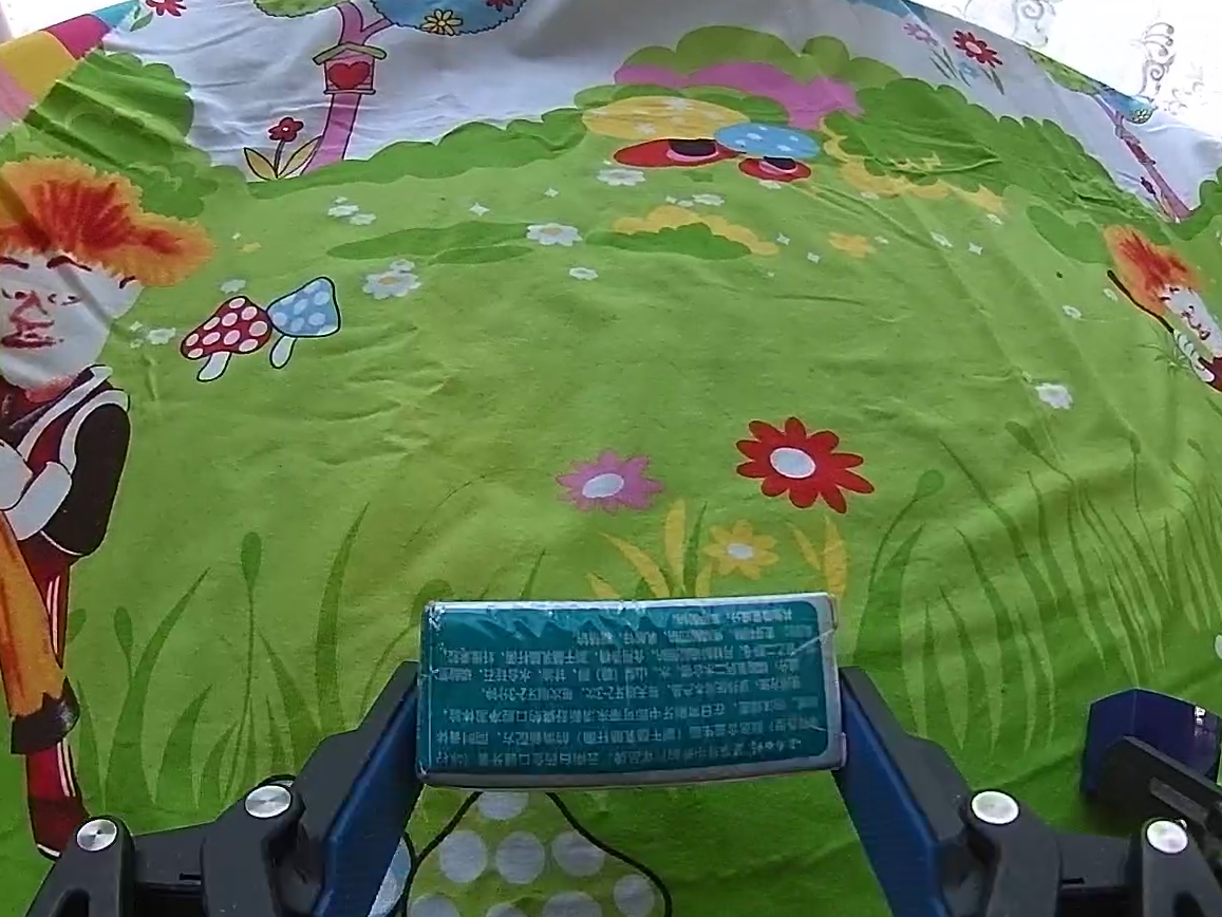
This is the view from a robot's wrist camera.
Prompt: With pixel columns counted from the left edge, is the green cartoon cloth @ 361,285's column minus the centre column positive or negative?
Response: negative

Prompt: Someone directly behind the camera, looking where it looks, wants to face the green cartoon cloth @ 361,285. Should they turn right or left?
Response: left

